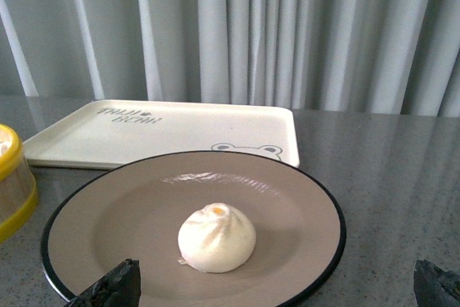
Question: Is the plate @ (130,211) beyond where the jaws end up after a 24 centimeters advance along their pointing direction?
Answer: No.

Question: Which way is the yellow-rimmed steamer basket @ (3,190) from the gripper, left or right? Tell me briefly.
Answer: My answer: left.

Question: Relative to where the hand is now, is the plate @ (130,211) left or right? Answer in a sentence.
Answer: Pretty sure it's left.

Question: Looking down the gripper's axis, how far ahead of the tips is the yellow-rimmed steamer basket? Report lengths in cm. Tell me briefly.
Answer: 18.7 centimeters along the approach axis.

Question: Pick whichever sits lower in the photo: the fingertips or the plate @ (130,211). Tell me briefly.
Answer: The fingertips are lower in the photo.

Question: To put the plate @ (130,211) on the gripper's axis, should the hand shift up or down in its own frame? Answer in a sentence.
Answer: To aim directly at the plate @ (130,211), the end effector must shift, in its own frame, down.

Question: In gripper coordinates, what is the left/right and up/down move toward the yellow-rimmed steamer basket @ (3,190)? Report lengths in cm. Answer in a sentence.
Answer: Shift 22.5 centimeters to the left and 7.9 centimeters down.

